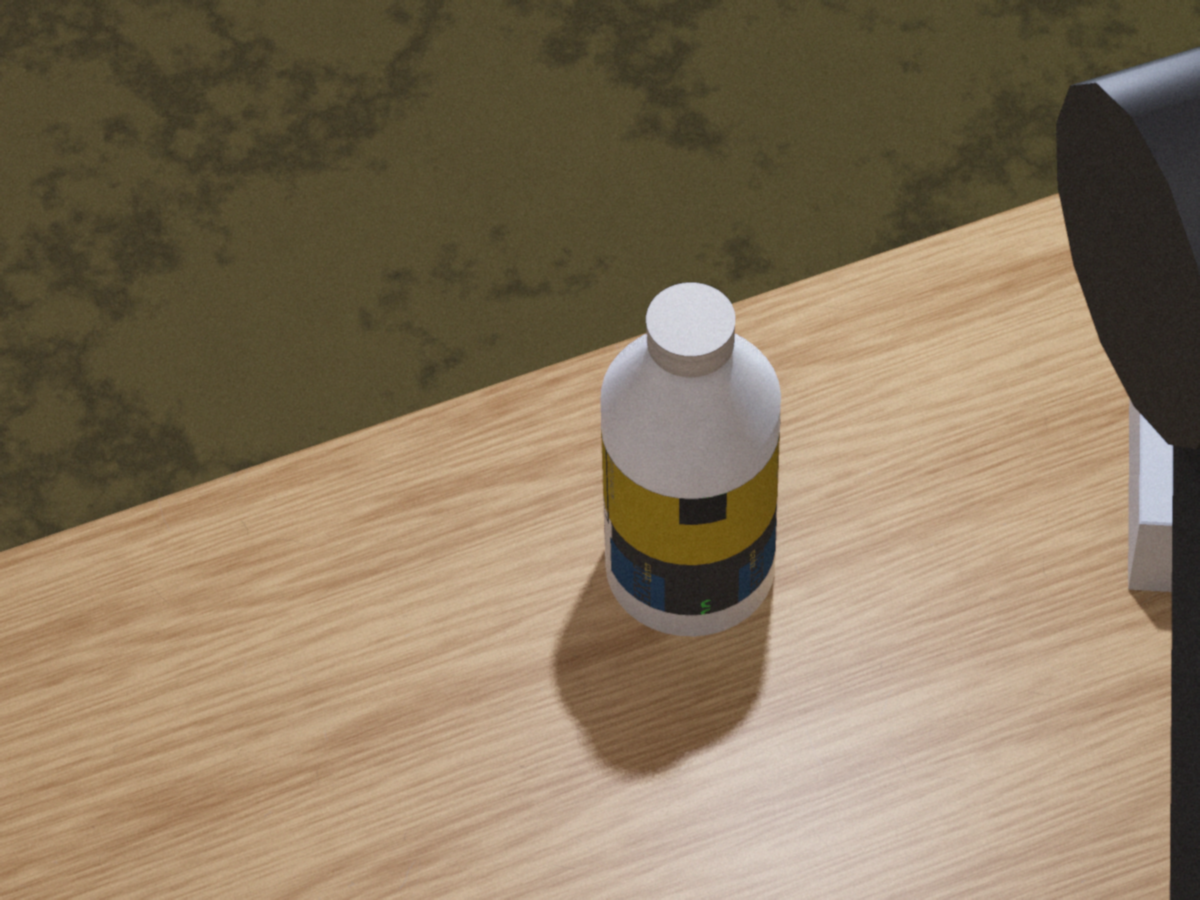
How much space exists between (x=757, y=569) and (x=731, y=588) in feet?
0.040

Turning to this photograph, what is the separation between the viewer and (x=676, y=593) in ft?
4.791

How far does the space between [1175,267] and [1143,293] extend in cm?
2.5

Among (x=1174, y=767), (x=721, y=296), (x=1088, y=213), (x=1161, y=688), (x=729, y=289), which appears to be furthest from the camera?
(x=729, y=289)

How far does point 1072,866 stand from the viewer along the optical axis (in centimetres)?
143.1

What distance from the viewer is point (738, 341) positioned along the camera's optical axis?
139.8 centimetres

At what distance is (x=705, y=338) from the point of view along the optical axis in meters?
1.366

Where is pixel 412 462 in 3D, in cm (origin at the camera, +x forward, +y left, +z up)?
(152.9, 7.1, -0.5)

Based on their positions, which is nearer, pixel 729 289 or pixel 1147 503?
pixel 1147 503

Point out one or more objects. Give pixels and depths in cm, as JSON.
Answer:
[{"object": "bottle", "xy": [690, 468], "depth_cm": 139.3}]

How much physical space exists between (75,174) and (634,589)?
1.247 m

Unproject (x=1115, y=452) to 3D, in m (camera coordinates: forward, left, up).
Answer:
(1.526, -0.194, -0.001)

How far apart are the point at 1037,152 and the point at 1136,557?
1195mm

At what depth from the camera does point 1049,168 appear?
2.634m

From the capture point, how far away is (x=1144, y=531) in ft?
4.783

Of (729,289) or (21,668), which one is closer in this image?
(21,668)

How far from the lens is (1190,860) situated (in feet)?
3.132

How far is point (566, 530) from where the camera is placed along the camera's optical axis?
1.511 metres
